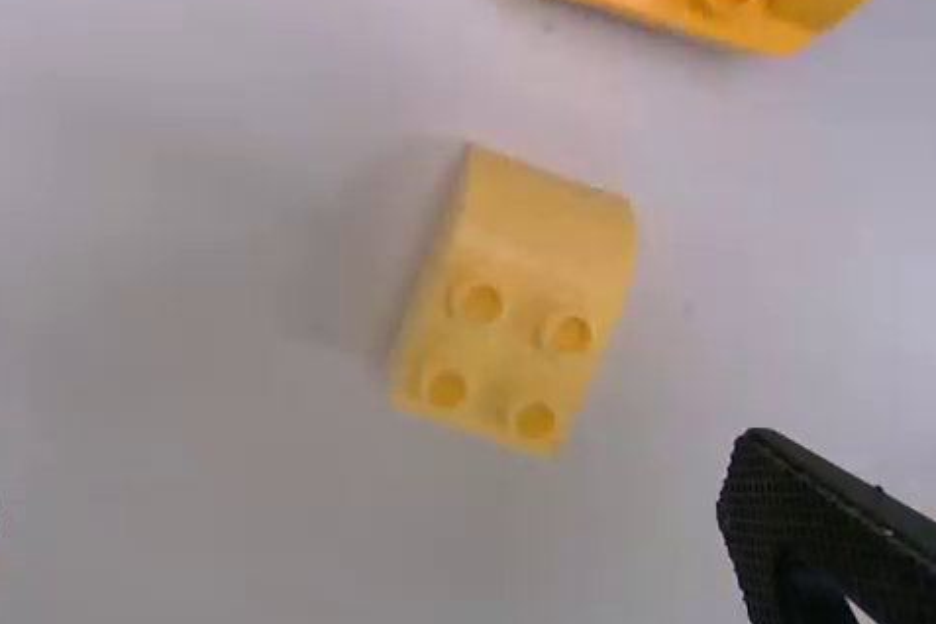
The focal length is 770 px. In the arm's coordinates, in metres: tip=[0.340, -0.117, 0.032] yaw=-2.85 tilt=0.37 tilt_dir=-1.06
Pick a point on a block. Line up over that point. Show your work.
Block: at (511, 305)
Going straight down, the gripper lands at: (386, 333)
Gap right in the picture ~ 0.023 m
Gap up in the picture ~ 0.012 m
Picture right, in the arm's axes = (cos(yaw), sin(yaw)) = (cos(-2.85), sin(-2.85)) = (-0.958, -0.287)
Picture up, in the arm's axes = (-sin(yaw), cos(yaw)) = (0.287, -0.958)
Move = gap right * picture right + gap up * picture up = 0.023 * (-0.958, -0.287) + 0.012 * (0.287, -0.958) = (-0.019, -0.018) m
New position = tip + move = (0.340, -0.117) + (-0.019, -0.018) = (0.321, -0.135) m
Length of the move = sqrt((-0.019)**2 + (-0.018)**2) = 0.026 m
Lined up before the move (within 0.02 m)? 0.026 >= 0.02, so no
